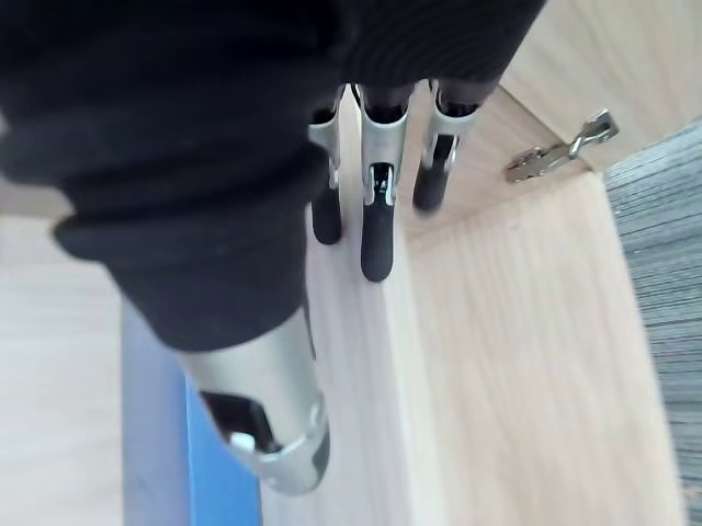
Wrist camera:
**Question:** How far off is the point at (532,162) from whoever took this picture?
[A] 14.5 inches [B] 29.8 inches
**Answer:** A

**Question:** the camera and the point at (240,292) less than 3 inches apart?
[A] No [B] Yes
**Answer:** B

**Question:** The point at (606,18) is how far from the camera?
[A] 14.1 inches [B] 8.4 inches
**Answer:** B

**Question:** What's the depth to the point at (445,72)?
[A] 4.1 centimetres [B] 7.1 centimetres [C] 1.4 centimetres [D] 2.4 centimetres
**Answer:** B

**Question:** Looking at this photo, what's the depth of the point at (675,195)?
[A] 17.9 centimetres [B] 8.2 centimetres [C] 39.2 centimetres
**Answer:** C

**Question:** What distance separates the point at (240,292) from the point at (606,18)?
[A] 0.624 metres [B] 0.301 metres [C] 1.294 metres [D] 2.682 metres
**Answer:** B

